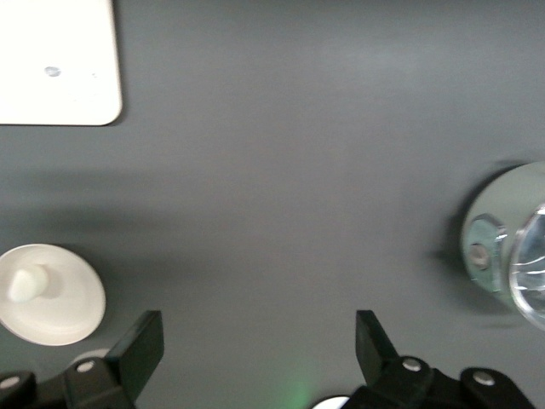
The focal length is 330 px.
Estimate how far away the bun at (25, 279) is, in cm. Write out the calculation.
Real size ≈ 5.4 cm
Edges: (23, 268), (31, 299)
Size in the image = √((31 − 23)² + (299 − 268)²) = 32 px
Depth = focal length × real size ÷ size in the image = 330 × 5.4 ÷ 32 = 55.7 cm
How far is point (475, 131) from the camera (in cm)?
54.3
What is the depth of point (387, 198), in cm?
56.9
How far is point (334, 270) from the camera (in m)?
0.601
